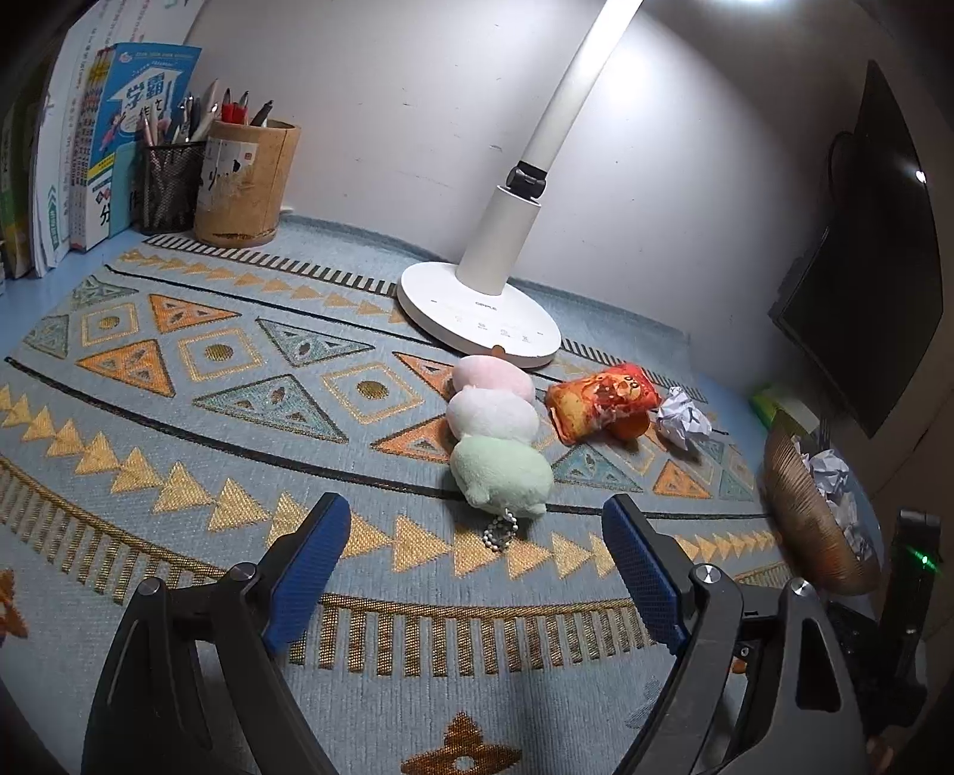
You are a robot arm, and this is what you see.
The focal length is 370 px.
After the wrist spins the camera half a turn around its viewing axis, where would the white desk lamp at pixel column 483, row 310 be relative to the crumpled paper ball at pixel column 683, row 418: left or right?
right
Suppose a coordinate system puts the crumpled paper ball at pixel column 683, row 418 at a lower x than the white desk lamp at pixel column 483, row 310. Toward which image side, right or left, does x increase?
left
